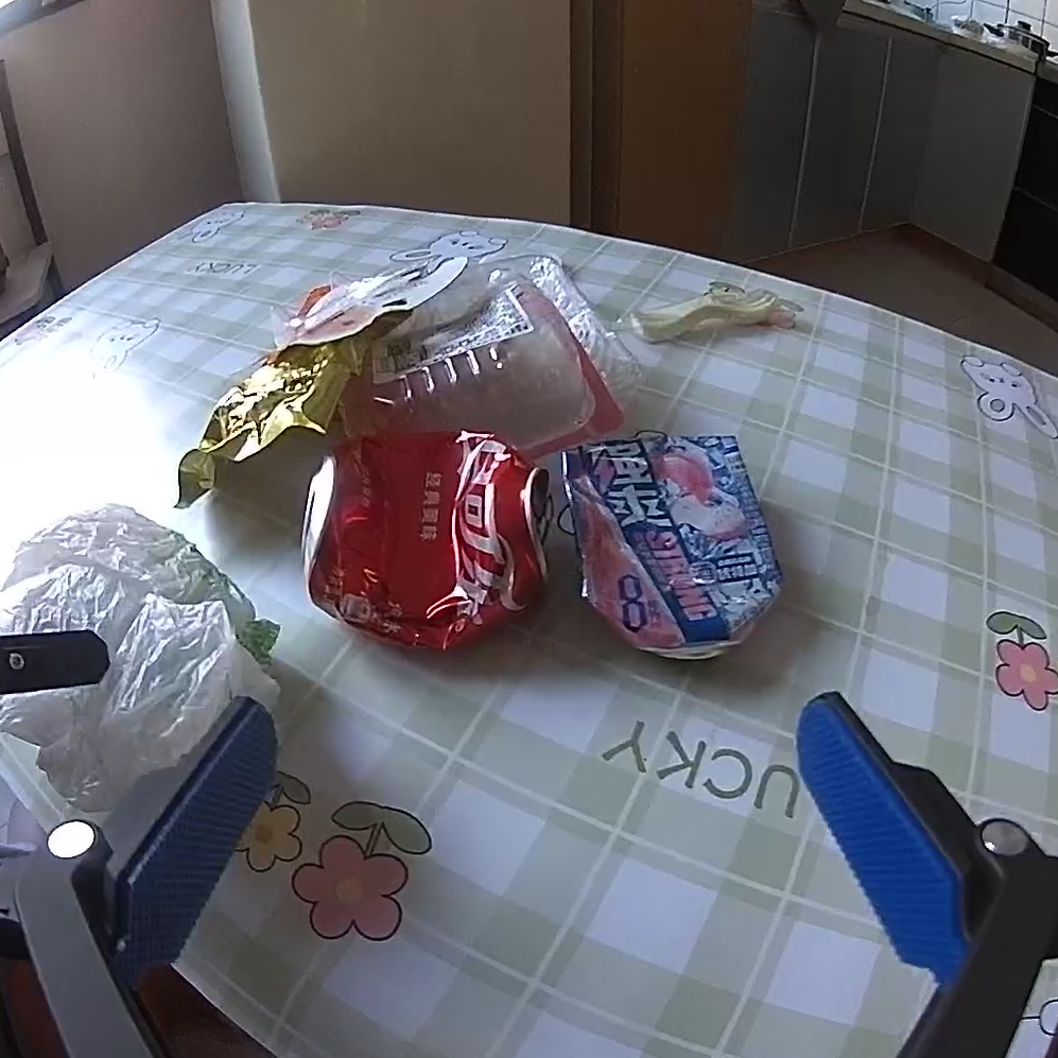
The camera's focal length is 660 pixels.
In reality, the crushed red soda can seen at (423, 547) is 9.1 centimeters wide.
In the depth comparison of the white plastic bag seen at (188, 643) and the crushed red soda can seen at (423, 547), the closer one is the white plastic bag.
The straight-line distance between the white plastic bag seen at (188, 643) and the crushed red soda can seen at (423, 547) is 10.7 centimeters.
